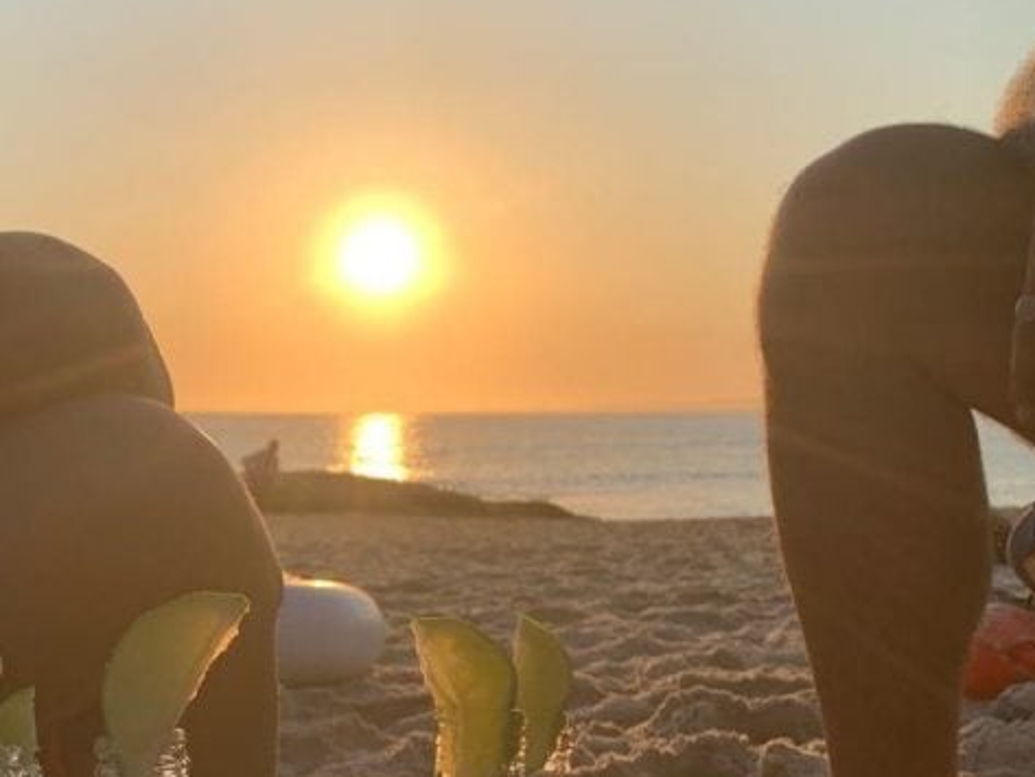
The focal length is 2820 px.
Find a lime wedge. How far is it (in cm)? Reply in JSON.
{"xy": [163, 673], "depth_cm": 83.1}
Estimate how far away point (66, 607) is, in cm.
125.9
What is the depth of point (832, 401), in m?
1.21
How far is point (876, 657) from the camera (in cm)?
121.0
